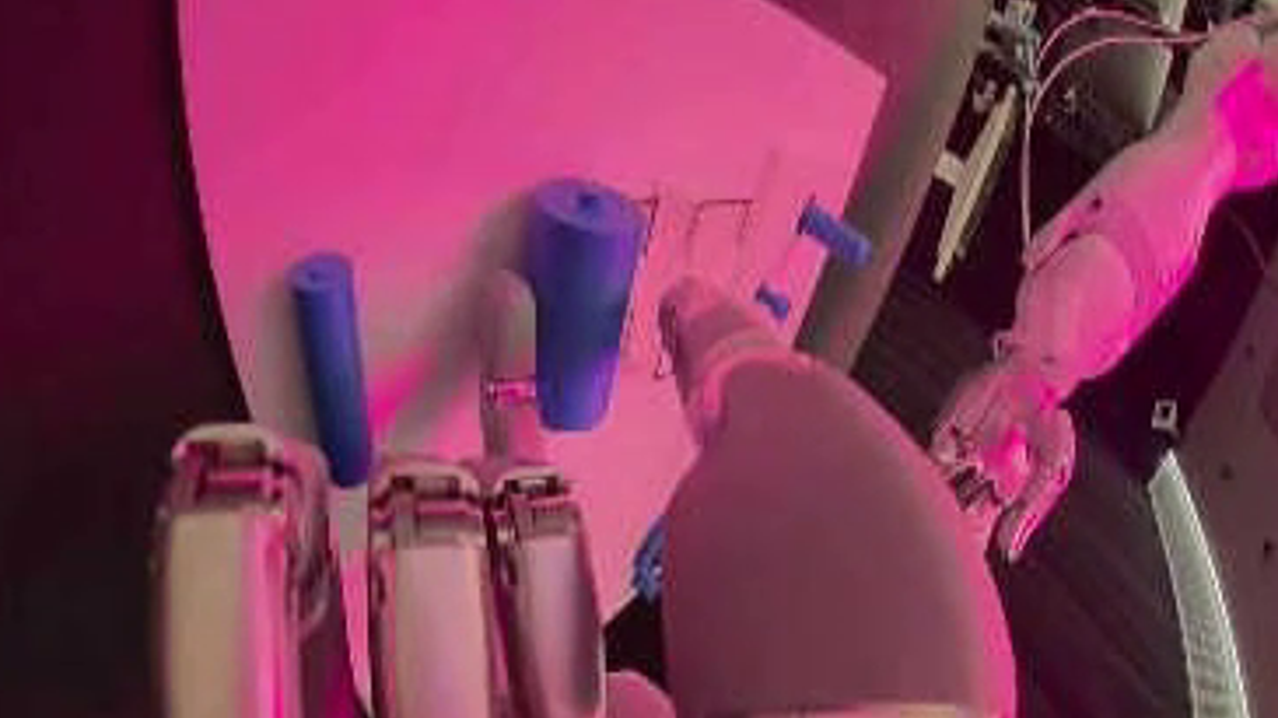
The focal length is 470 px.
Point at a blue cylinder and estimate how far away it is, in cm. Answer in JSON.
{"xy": [323, 288], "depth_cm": 8.5}
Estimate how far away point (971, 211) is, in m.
1.283
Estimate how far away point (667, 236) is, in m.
0.166
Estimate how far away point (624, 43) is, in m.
0.130
